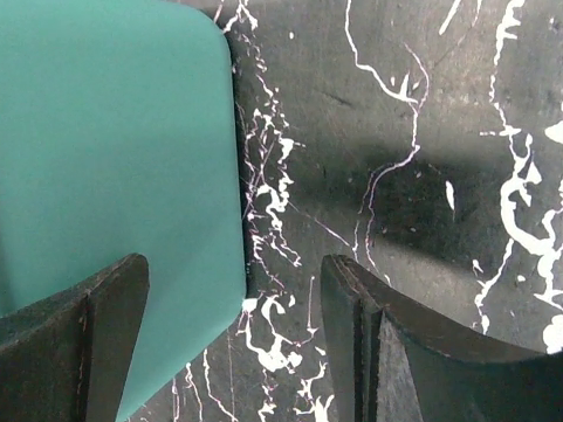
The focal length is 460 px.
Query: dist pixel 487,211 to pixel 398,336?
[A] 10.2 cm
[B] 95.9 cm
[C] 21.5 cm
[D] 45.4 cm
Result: [A]
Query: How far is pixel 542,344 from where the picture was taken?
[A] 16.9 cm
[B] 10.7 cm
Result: [A]
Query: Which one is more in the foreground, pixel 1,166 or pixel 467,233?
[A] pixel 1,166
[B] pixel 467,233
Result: [A]
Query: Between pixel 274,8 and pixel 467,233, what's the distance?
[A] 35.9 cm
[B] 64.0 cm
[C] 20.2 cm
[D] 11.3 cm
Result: [D]
